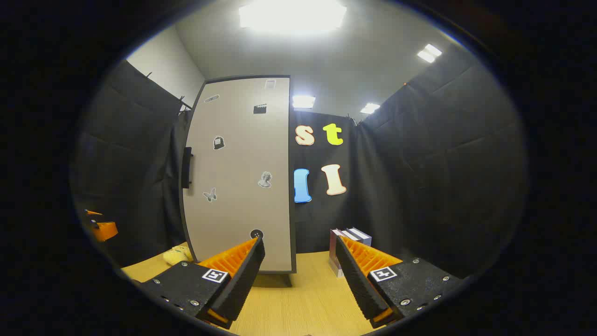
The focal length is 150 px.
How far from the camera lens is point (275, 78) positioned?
482mm

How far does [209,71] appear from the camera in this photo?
6.521ft

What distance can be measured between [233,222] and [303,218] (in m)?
0.925

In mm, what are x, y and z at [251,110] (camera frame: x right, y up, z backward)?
(-164, 239, -457)

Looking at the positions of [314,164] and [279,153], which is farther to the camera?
[314,164]

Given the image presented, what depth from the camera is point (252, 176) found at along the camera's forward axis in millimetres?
431

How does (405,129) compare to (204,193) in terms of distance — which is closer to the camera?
(204,193)

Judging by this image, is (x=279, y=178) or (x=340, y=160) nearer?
(x=279, y=178)

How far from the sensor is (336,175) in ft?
4.217

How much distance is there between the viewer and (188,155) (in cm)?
39.5

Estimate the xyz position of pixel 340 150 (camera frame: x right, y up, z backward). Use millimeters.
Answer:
(389, 222, -1375)

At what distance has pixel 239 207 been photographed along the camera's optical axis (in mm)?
417

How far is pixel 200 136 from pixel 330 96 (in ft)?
9.521

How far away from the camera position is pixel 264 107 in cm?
46.1

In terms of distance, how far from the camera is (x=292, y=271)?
0.402 m

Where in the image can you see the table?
(298, 298)

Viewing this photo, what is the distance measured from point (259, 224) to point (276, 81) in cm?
58.4

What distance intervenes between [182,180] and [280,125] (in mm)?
388
